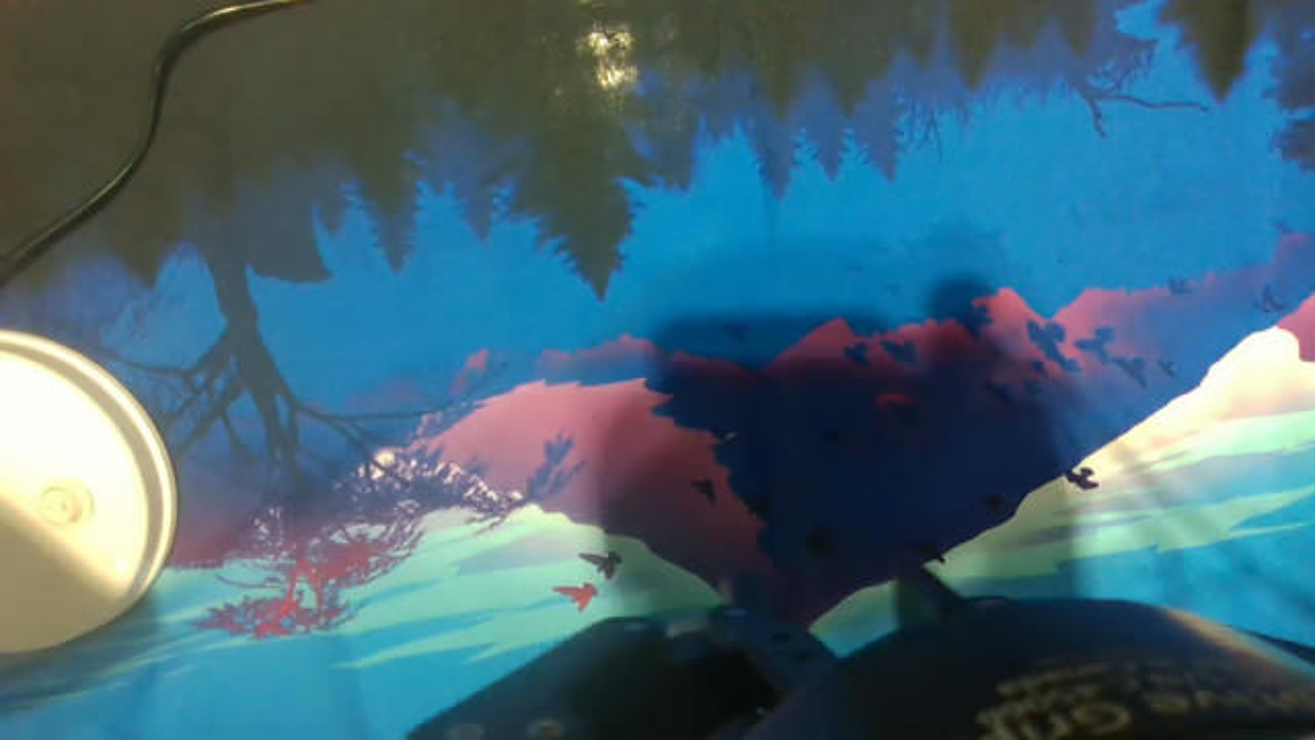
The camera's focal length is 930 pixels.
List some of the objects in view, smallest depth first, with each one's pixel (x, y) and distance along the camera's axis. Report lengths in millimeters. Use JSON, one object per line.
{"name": "white round lid", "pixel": [89, 496], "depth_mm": 395}
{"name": "black cable", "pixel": [15, 262], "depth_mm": 399}

